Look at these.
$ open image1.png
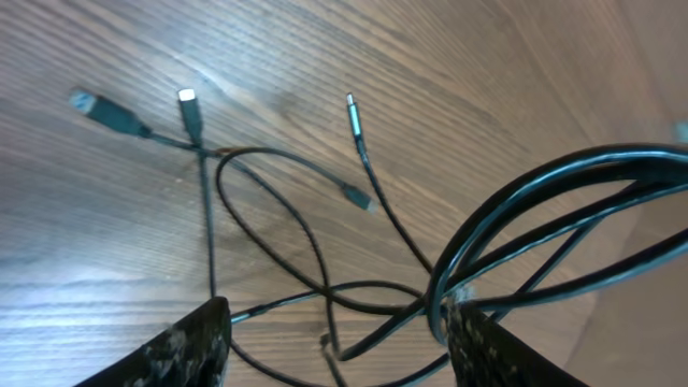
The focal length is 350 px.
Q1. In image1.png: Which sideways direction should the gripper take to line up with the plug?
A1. left

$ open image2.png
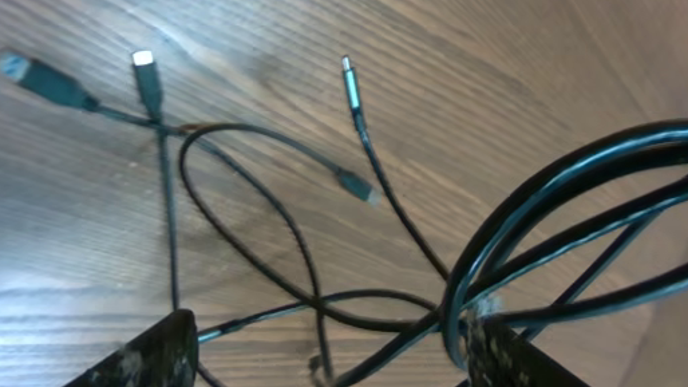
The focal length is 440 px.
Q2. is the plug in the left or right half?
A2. left

